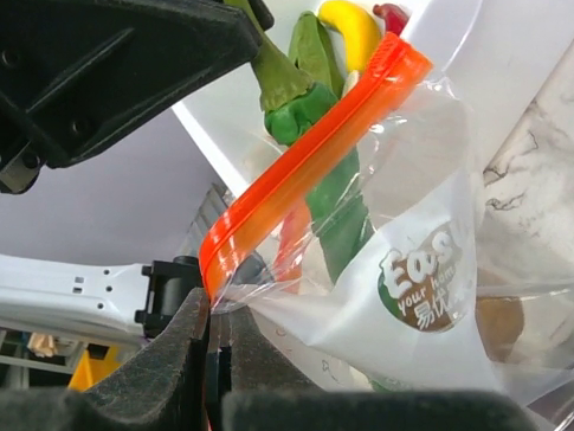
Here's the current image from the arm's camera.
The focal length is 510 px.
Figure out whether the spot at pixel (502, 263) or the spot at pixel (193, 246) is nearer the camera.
It's the spot at pixel (502, 263).
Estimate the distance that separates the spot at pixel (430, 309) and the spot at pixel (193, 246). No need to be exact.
The distance is about 68 cm.
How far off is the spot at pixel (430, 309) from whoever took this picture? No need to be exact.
15 cm from the camera.
